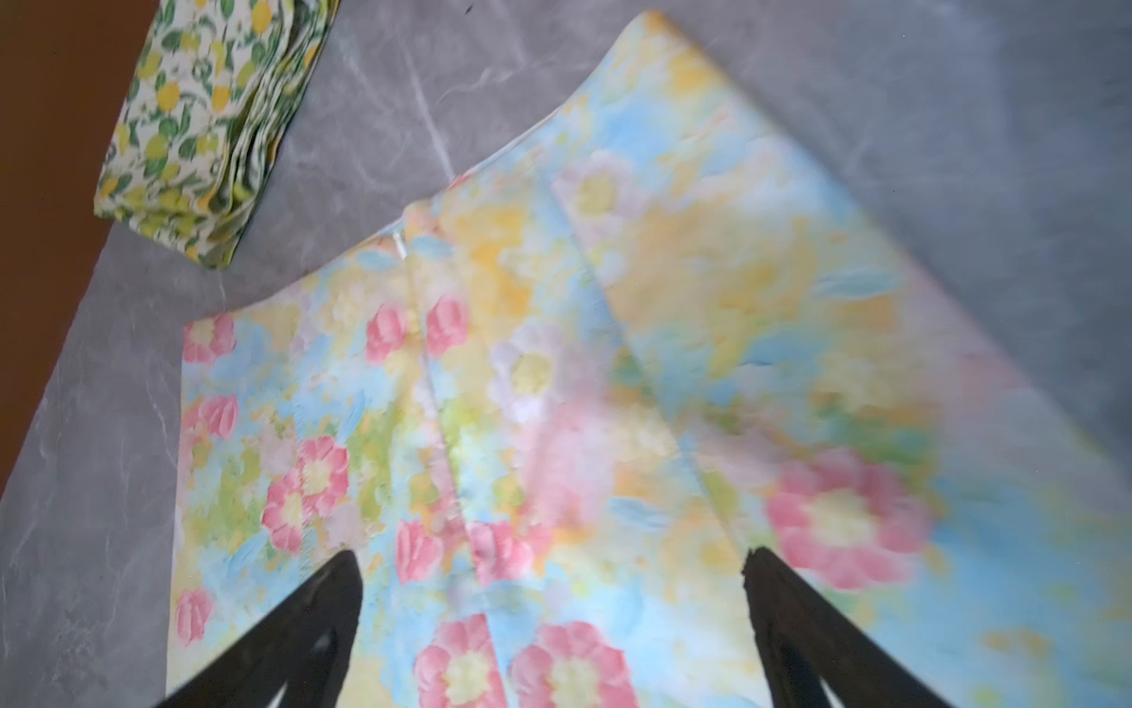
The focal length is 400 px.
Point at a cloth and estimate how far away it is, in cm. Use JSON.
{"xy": [634, 367], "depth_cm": 19.5}
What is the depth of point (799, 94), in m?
0.196
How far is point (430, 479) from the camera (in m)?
0.218
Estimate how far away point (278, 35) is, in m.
0.303
